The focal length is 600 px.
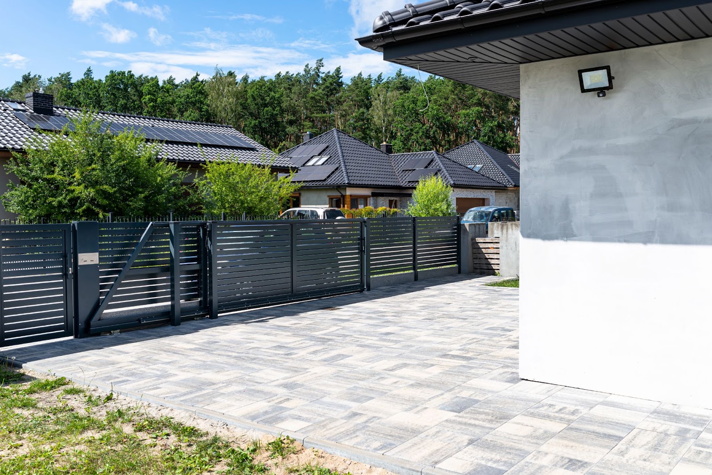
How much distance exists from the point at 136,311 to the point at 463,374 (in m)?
5.13

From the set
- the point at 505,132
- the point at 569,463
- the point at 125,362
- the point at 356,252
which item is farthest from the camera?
the point at 505,132

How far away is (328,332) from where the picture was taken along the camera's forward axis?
8719 millimetres

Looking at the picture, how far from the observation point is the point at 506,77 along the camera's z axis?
6957 millimetres

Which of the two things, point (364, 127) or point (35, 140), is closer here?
point (35, 140)

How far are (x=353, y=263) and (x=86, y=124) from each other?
7413 mm

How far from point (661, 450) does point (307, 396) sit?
2936 mm

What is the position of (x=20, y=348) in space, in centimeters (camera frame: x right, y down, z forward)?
(-429, 143, 774)

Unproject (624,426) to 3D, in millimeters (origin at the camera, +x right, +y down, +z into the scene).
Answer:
(2089, 1475, 4711)

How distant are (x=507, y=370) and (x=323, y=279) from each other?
20.1 feet

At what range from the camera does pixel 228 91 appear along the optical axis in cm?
6206

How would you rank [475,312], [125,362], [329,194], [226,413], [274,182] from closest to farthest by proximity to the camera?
[226,413] → [125,362] → [475,312] → [274,182] → [329,194]

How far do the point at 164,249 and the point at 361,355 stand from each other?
3.90 meters

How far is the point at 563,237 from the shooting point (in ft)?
19.3

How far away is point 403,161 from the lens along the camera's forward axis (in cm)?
3838

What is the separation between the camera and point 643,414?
16.5 feet

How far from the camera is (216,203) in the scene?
1595 centimetres

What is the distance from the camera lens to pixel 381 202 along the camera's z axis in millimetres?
34594

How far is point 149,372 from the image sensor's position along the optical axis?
6523 millimetres

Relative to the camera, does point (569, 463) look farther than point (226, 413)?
No

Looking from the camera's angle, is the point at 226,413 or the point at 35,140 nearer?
the point at 226,413

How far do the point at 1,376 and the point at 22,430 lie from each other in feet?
6.49

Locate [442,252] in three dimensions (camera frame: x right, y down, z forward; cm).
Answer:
(228, 39, 1590)
